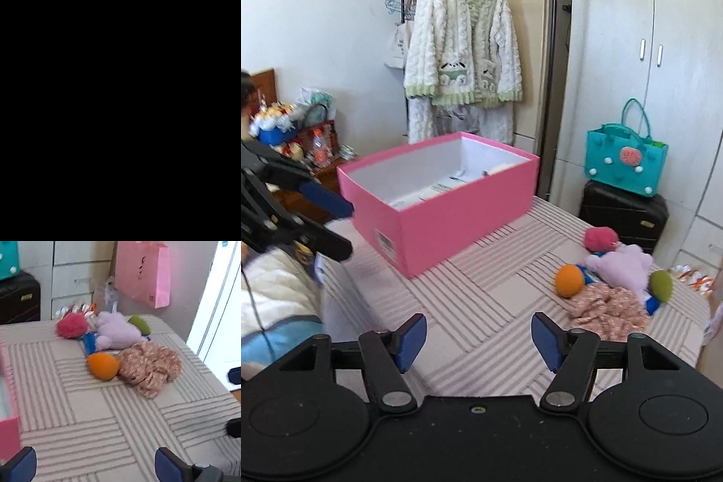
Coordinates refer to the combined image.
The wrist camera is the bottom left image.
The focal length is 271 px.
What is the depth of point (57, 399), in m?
0.383
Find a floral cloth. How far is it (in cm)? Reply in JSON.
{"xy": [150, 373], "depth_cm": 40.4}
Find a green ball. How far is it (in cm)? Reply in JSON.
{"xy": [138, 323], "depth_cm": 51.0}
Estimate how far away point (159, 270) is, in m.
0.961
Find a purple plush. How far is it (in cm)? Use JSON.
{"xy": [116, 333], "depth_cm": 44.9}
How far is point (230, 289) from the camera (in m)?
0.909
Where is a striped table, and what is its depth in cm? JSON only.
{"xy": [91, 419], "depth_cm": 36.2}
